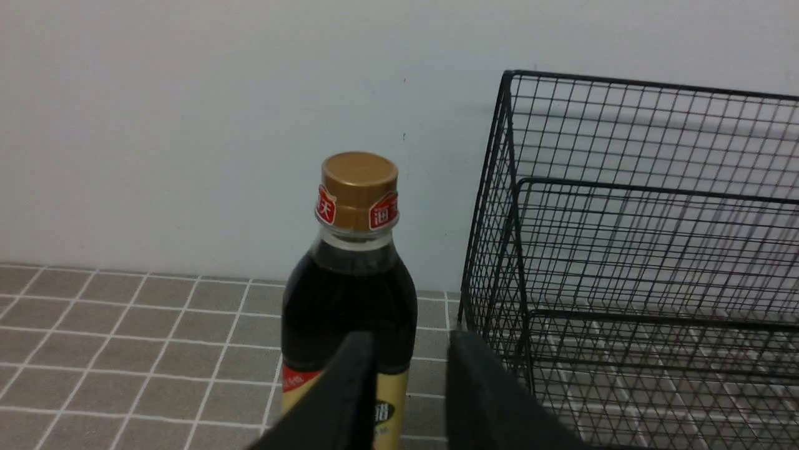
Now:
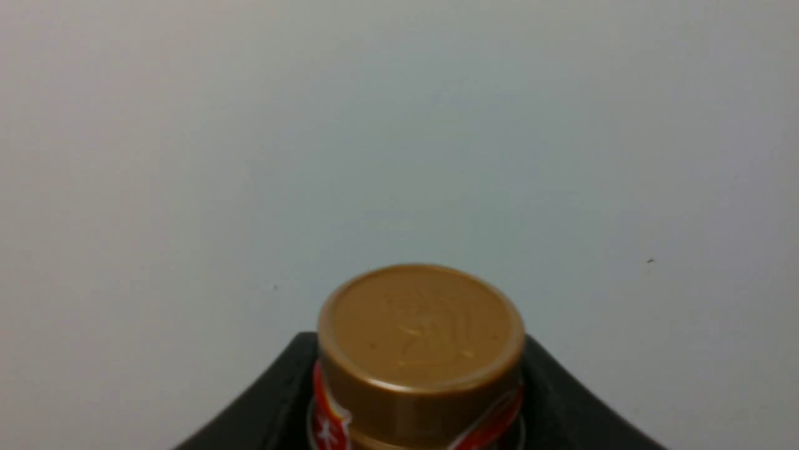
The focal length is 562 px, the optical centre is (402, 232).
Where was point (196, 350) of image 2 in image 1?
out of view
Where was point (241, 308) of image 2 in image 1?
out of view
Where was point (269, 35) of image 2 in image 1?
out of view
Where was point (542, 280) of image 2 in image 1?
out of view
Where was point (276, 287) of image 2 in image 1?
out of view
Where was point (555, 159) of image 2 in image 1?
out of view
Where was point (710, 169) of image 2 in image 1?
out of view
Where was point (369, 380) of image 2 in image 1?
moved
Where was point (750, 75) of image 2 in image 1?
out of view
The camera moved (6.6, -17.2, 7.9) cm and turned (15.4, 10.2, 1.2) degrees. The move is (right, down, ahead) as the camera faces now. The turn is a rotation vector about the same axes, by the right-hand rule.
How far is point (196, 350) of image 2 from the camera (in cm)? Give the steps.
In image 1: out of view, so can't triangulate
Depth by eye ~ 35.5 cm
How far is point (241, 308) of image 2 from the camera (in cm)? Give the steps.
In image 1: out of view, so can't triangulate
Depth by eye ~ 35.3 cm
